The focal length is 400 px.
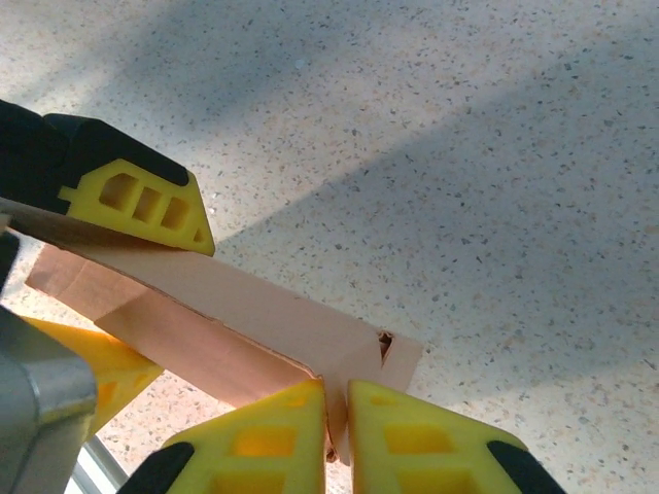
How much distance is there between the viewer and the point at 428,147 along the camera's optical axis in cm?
23.5

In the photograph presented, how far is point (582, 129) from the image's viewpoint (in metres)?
0.211

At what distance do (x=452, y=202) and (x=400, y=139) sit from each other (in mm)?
51

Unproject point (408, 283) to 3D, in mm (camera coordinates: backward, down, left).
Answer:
(-220, 18, -42)

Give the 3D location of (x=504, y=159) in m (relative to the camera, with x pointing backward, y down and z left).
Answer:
(-0.220, -0.051, -0.095)

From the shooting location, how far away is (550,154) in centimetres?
21.2

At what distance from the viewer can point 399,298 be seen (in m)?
0.219

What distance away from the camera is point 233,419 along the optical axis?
7.1 centimetres

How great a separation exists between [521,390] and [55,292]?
0.690 feet

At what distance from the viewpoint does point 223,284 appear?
0.401 ft

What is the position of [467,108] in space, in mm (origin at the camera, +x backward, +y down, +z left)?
(-233, -83, -80)

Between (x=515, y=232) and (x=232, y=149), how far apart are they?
0.190 metres

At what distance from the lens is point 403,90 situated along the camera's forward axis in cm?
25.0

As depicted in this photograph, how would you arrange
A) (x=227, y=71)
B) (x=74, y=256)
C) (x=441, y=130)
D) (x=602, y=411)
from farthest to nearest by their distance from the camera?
(x=227, y=71) → (x=441, y=130) → (x=602, y=411) → (x=74, y=256)

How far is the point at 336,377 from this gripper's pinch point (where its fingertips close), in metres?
0.005

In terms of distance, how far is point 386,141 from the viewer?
0.802ft

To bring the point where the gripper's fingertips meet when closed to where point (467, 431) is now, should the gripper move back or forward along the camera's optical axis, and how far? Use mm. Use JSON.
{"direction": "back", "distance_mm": 27}

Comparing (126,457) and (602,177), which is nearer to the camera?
(602,177)

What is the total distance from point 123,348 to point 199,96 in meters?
0.219

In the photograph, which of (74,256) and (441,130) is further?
(441,130)

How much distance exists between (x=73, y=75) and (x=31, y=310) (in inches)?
8.30

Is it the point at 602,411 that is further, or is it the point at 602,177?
the point at 602,177

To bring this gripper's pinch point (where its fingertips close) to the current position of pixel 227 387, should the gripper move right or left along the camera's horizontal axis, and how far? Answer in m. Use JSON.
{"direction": "left", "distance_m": 0.034}

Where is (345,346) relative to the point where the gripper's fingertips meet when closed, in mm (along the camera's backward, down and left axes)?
(-11, -10, -2)

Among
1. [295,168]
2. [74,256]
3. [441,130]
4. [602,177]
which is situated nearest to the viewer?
[74,256]

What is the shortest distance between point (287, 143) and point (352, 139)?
45 mm

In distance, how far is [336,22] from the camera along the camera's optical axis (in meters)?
0.279
